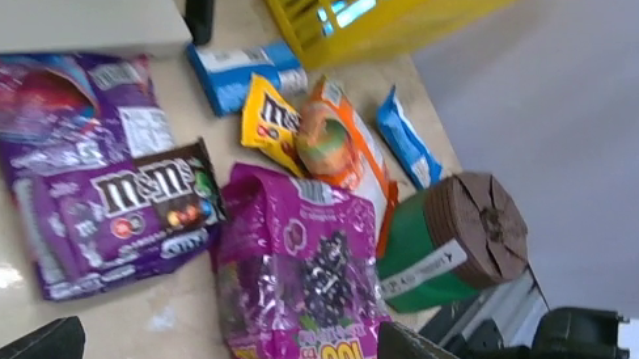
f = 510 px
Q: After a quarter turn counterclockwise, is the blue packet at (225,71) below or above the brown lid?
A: Below.
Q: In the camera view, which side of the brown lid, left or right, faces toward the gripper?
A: Left.
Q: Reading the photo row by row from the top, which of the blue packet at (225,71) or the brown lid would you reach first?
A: The blue packet.
